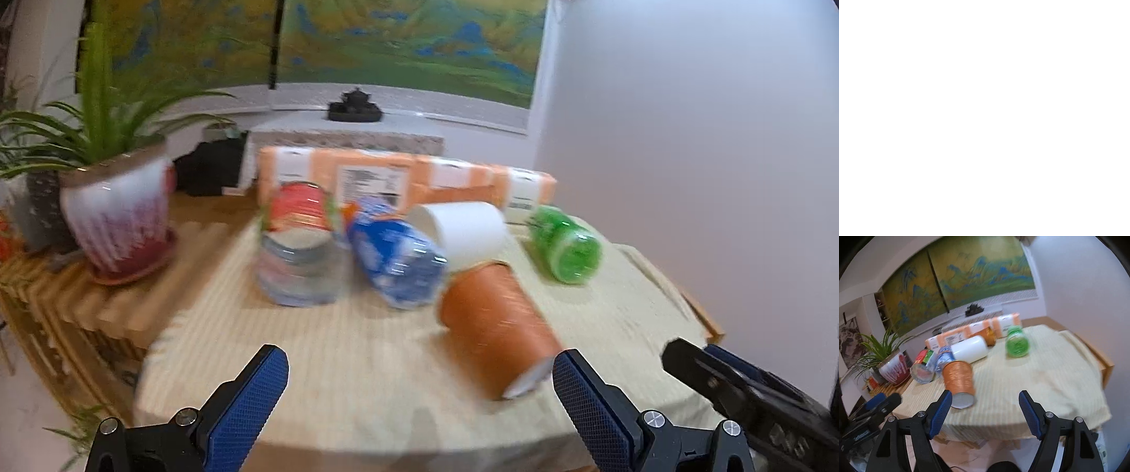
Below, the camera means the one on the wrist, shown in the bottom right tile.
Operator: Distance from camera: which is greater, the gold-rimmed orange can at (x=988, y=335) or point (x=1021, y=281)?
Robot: point (x=1021, y=281)
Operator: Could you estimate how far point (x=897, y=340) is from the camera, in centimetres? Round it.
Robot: 203 centimetres
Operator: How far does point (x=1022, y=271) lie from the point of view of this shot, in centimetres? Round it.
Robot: 120 centimetres
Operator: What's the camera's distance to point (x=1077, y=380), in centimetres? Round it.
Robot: 17 centimetres
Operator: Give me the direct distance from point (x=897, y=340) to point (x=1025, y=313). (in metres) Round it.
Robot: 2.78 metres
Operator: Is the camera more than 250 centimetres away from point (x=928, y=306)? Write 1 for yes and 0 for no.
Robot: 0
